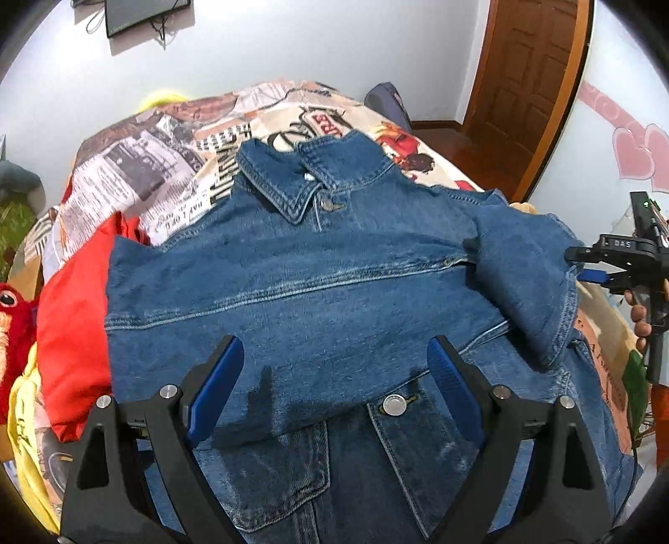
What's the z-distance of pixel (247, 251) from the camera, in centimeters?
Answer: 23.0 centimeters
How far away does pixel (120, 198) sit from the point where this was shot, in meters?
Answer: 0.294 meters
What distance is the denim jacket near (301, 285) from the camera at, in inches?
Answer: 8.0 inches
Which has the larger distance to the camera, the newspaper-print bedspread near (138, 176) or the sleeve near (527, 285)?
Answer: the newspaper-print bedspread
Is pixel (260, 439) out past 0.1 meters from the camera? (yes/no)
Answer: yes
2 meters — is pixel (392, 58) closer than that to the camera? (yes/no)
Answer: yes
